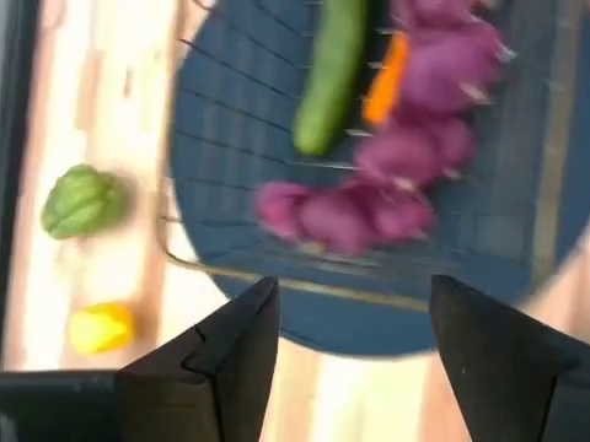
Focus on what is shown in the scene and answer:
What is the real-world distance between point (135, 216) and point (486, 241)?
0.339 meters

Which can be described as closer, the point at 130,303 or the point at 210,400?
the point at 210,400

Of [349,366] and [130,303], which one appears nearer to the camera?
[349,366]

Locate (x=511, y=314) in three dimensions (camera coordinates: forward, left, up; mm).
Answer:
(77, -44, -19)

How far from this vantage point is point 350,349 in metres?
0.333

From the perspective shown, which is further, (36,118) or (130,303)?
(36,118)

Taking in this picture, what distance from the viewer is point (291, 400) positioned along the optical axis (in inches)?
14.02

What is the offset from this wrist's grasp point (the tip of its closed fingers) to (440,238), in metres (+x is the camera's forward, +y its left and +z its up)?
(0.198, -0.098, 0.006)

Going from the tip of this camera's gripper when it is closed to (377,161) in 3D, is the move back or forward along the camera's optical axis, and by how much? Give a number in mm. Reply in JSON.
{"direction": "forward", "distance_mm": 142}

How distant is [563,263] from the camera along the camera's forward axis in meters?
0.274

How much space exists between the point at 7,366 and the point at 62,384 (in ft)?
1.934

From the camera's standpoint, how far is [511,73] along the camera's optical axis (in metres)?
0.287

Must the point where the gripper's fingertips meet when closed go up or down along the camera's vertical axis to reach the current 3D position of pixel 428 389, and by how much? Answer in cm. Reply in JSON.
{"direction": "down", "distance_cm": 11.5}

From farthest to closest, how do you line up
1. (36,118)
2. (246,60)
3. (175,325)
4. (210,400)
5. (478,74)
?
1. (36,118)
2. (175,325)
3. (246,60)
4. (478,74)
5. (210,400)

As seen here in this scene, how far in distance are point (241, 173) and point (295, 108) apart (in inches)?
3.07

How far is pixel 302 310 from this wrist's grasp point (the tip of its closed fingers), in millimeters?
249

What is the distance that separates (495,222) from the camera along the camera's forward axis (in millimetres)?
291

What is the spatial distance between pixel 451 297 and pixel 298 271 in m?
0.268

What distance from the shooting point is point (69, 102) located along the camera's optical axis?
0.464 metres

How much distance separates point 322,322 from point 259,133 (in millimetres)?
180

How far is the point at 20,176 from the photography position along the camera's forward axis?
1.614 feet

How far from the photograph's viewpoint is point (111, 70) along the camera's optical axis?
44.1cm

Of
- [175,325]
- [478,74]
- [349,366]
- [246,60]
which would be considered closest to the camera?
[478,74]

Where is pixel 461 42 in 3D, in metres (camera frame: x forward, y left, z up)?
(0.233, -0.100, 0.107)

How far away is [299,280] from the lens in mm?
353

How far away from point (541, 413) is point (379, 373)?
0.936ft

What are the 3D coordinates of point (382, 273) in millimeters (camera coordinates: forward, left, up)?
(324, -73, -43)
